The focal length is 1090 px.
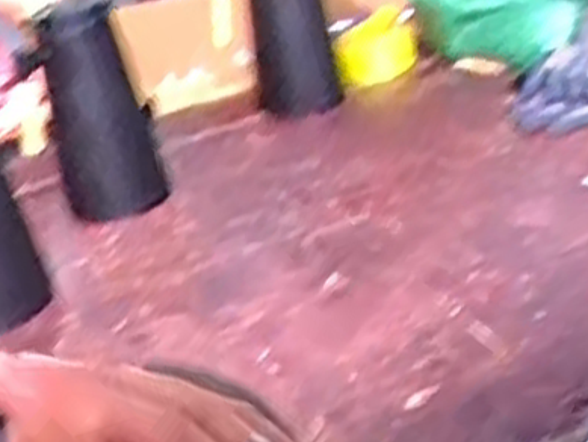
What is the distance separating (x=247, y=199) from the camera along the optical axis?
1.319m

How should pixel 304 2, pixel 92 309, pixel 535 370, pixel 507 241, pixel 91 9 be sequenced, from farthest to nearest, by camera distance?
pixel 304 2 > pixel 91 9 > pixel 92 309 > pixel 507 241 > pixel 535 370

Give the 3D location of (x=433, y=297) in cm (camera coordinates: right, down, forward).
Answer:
(12.9, 7.1, 100.7)

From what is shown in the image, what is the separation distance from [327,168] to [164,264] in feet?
0.810

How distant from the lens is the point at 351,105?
1569 mm

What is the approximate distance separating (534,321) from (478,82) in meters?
0.588

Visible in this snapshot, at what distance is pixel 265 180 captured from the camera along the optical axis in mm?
1317

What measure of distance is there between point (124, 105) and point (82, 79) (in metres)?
0.058

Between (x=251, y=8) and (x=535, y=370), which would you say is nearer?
(x=535, y=370)

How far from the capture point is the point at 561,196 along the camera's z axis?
3.768 ft

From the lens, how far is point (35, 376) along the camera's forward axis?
290mm

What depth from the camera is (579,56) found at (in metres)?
1.320

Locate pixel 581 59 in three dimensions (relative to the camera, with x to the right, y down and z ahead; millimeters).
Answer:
(351, -197, 1318)

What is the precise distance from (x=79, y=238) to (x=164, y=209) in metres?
0.119

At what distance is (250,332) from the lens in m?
1.005

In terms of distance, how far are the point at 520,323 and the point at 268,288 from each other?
247 millimetres

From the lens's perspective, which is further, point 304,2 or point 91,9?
point 304,2

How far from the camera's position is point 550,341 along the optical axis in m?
0.934

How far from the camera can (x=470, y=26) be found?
1.549m

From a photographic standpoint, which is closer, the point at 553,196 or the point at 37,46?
the point at 553,196

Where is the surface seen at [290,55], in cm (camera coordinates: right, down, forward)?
(-0.4, -23.2, 152.0)

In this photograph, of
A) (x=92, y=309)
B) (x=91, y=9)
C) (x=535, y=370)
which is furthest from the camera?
(x=91, y=9)

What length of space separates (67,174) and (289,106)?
36.5cm
